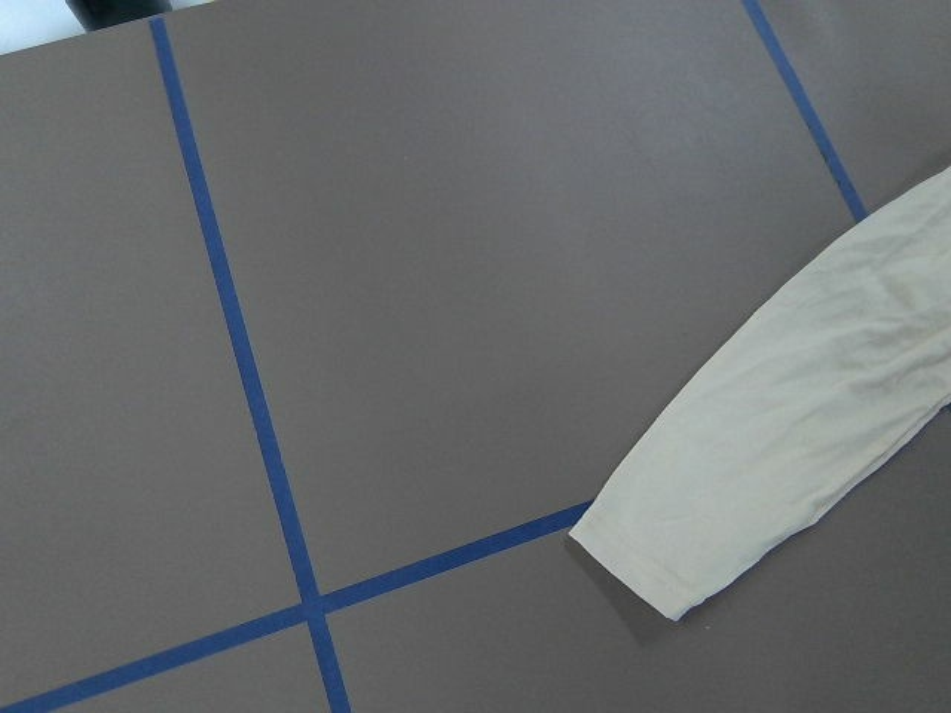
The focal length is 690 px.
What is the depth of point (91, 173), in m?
0.428
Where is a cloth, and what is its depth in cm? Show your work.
Position in the image: (834, 375)
Edge pixels: (739, 329), (872, 471)
Apparent size = √((872 - 739)² + (471 - 329)²) = 195 px
True size ≈ 11.2 cm
Distance from the camera = focal length × true size / apparent size = 690 × 11.2 / 195 = 39.6 cm
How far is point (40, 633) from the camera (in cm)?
36.1
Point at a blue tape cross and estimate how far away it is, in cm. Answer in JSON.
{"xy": [291, 531], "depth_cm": 38.1}
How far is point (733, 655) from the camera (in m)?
0.377
